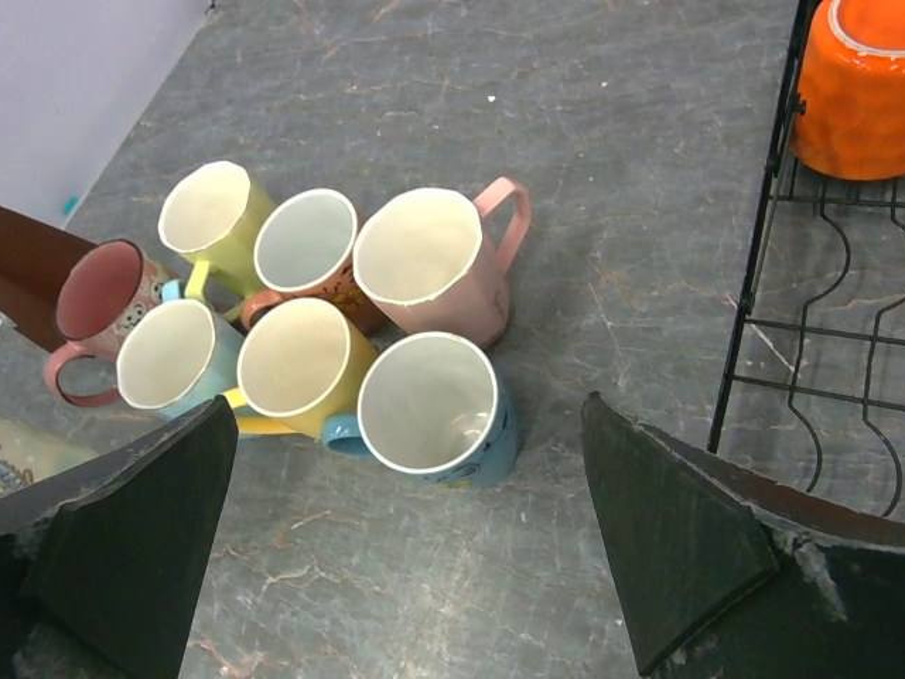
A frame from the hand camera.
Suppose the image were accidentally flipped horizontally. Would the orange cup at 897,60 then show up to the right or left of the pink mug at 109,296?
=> left
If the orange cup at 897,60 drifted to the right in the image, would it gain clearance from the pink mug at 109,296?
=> yes
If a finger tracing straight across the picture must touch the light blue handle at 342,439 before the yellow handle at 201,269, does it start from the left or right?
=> right
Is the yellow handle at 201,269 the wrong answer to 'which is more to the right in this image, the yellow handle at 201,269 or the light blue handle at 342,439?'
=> yes
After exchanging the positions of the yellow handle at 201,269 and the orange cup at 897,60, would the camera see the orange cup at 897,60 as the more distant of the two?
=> yes
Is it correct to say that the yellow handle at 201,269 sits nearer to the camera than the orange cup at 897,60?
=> no
